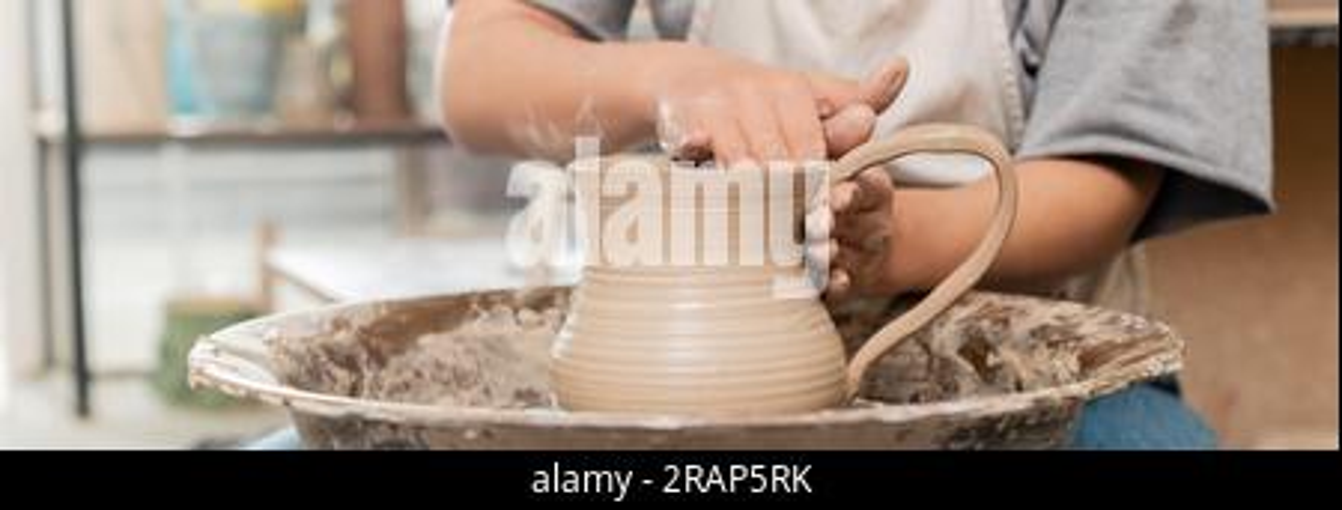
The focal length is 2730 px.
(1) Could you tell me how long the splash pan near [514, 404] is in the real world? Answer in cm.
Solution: ~47.3cm
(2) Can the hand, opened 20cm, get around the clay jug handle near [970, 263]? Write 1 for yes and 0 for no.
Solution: 1
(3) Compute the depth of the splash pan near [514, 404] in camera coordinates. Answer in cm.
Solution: ~137.1cm
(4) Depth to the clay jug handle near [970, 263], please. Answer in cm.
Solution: ~126.4cm
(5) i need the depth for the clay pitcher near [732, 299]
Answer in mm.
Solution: ~1219mm
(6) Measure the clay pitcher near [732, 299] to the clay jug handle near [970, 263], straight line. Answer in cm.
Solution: ~12.2cm
